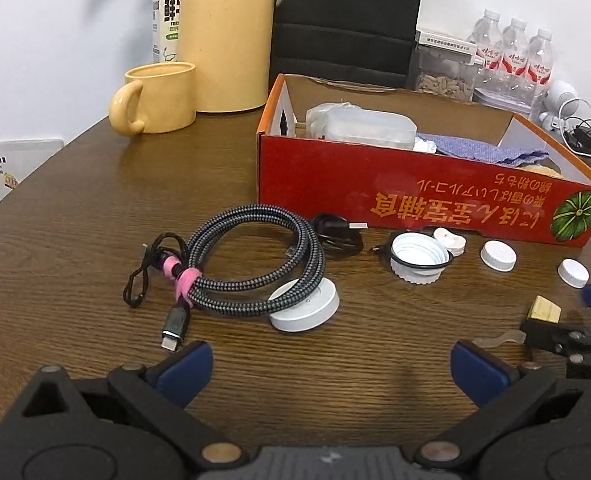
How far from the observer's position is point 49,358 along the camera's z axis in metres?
0.17

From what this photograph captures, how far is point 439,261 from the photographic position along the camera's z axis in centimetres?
23.9

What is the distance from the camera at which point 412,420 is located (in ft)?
0.53

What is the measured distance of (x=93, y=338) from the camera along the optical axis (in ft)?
0.62

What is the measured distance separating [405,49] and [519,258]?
0.43m

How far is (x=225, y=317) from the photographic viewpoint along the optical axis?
0.694 ft

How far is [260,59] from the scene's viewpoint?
491mm

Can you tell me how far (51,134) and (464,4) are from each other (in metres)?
1.03

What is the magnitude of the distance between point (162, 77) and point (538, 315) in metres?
0.45

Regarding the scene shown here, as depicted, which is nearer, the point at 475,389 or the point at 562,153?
the point at 475,389

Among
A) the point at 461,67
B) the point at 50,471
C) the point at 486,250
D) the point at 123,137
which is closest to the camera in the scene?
the point at 50,471

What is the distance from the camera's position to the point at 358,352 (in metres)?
0.20

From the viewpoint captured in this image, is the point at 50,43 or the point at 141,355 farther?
the point at 50,43

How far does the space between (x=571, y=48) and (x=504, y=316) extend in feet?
2.43

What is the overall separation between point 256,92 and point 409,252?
37.4 cm

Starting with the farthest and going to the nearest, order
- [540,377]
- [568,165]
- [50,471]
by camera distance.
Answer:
[568,165]
[540,377]
[50,471]

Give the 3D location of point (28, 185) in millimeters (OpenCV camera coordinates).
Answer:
(-293, -61, 329)

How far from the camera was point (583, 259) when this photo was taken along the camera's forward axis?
282mm

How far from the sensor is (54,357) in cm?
17.4

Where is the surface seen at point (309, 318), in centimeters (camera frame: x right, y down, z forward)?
(0.7, 4.1, 19.0)

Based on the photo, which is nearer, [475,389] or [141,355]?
[475,389]

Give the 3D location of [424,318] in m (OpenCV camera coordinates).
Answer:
(0.079, 0.048, 0.218)

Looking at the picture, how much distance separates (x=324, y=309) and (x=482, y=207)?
0.17 m
